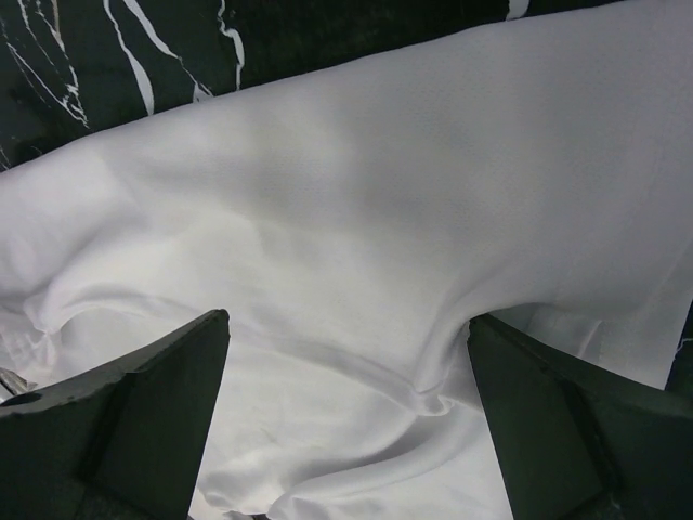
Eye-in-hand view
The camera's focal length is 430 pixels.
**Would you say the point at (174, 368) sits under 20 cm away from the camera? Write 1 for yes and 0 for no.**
1

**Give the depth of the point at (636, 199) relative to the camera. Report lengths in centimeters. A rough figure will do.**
11 cm

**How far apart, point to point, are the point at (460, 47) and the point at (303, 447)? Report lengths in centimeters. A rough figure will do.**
23 cm

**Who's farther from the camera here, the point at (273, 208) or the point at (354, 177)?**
The point at (273, 208)

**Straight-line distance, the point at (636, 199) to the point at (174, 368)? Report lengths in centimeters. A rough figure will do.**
12 cm

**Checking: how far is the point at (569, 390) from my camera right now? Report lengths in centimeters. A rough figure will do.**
8 cm

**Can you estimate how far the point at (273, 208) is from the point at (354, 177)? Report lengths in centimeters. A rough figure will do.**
4 cm

